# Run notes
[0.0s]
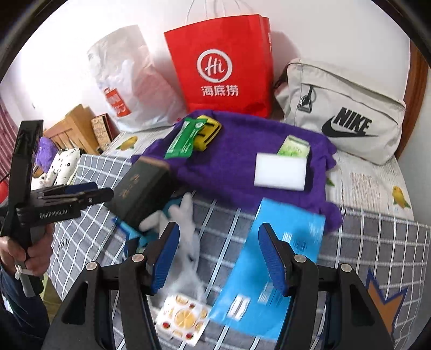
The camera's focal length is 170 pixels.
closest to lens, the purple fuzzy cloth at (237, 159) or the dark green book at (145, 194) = dark green book
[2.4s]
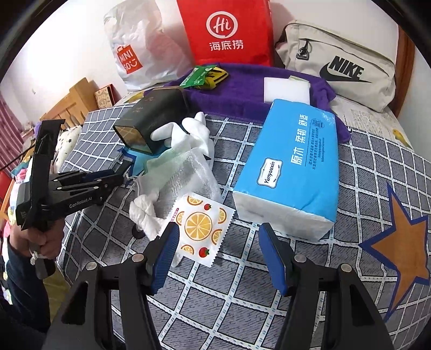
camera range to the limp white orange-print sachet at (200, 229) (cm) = 15.8
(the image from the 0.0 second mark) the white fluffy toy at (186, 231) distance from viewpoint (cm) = 22.1
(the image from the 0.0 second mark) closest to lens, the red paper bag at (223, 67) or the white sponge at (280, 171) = white sponge
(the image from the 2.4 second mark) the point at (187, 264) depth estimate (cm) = 15.2
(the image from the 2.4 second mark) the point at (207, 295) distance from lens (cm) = 13.2
